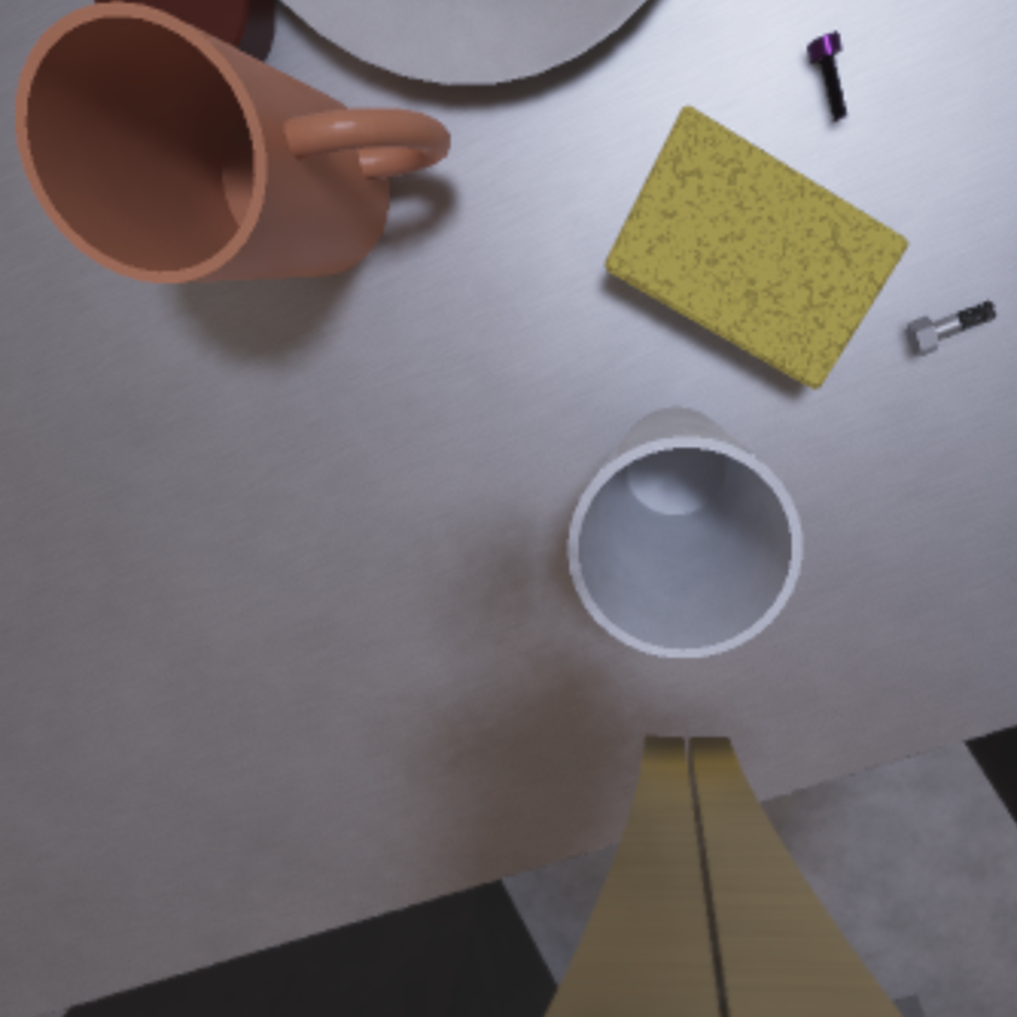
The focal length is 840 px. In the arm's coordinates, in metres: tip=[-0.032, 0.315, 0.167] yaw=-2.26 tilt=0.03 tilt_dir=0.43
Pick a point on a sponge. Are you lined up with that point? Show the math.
Sponge: pixel (753, 248)
Spot straight below the gripper: (667, 458)
Offset right in the picture ≈ 0.028 m
Offset up in the picture ≈ 0.081 m
Picture right, in the arm's axes = (cos(yaw), sin(yaw)) = (cos(-2.26), sin(-2.26)) = (-0.636, -0.772)
Picture up, in the arm's axes = (-sin(yaw), cos(yaw)) = (0.772, -0.636)
Move = offset right × picture right + offset up × picture up = 0.028 × (-0.636, -0.772) + 0.081 × (0.772, -0.636) = (0.045, -0.073) m
New position = tip + move = (-0.032, 0.315) + (0.045, -0.073) = (0.013, 0.242) m
Length of the move = √(0.045² + (-0.073)²) = 0.086 m
Lined up (within 0.02 m)? 0.086 ≥ 0.02, so no
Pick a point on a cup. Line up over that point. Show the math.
Cup: pixel (683, 540)
Spot straight below the gripper: (667, 458)
Offset right in the picture ≈ 0.007 m
Offset up in the picture ≈ -0.026 m
Picture right, in the arm's axes = (cos(yaw), sin(yaw)) = (cos(-2.26), sin(-2.26)) = (-0.636, -0.772)
Picture up, in the arm's axes = (-sin(yaw), cos(yaw)) = (0.772, -0.636)
Move = offset right × picture right + offset up × picture up = 0.007 × (-0.636, -0.772) + (-0.026) × (0.772, -0.636) = (-0.025, 0.011) m
New position = tip + move = (-0.032, 0.315) + (-0.025, 0.011) = (-0.057, 0.326) m
Length of the move = √((-0.025)² + 0.011²) = 0.027 m
Lined up before moving (within 0.02 m)? 0.027 ≥ 0.02, so no
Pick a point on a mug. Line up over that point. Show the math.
Mug: pixel (184, 156)
Spot straight below the gripper: (667, 458)
Offset right in the picture ≈ -0.169 m
Offset up in the picture ≈ 0.109 m
Picture right, in the arm's axes = (cos(yaw), sin(yaw)) = (cos(-2.26), sin(-2.26)) = (-0.636, -0.772)
Picture up, in the arm's axes = (-sin(yaw), cos(yaw)) = (0.772, -0.636)
Move = offset right × picture right + offset up × picture up = -0.169 × (-0.636, -0.772) + 0.109 × (0.772, -0.636) = (0.192, 0.061) m
New position = tip + move = (-0.032, 0.315) + (0.192, 0.061) = (0.160, 0.376) m
Length of the move = √(0.192² + 0.061²) = 0.201 m
Lined up before moving (within 0.02 m)? 0.201 ≥ 0.02, so no
